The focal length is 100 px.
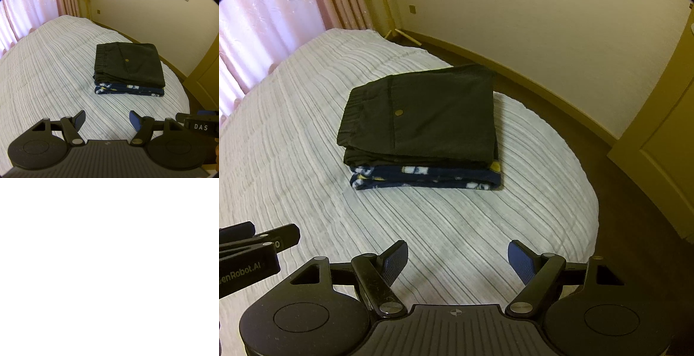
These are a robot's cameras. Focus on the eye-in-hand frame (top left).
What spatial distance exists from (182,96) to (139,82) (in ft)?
0.93

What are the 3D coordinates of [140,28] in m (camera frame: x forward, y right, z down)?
(1.118, 0.429, -0.771)

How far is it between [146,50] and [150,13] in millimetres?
878

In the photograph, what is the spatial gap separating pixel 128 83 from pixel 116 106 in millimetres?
96

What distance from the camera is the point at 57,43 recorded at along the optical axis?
23.53 inches

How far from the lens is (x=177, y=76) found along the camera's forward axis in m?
1.13

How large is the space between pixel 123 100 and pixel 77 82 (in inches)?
8.64

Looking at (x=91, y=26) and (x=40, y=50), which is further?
(x=91, y=26)

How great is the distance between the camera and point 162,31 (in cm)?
92.8

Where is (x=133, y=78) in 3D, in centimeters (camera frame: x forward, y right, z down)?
(34.2, 8.6, -3.4)

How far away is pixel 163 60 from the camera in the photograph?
3.936 ft

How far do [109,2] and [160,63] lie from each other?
1.34 m

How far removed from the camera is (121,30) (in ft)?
4.46

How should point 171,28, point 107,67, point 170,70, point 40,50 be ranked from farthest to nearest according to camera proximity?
point 171,28 → point 40,50 → point 170,70 → point 107,67

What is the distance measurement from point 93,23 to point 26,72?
63.2 centimetres

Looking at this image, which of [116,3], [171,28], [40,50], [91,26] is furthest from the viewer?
[116,3]

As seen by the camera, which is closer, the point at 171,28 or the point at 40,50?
the point at 40,50

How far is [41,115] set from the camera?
1.210ft

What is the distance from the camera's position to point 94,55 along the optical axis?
0.53 m

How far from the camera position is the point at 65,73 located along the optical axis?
1.550ft

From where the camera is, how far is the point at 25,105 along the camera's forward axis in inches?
15.22

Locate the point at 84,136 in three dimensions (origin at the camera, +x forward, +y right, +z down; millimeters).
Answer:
(326, -81, 172)

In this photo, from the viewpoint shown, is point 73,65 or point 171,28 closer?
point 73,65
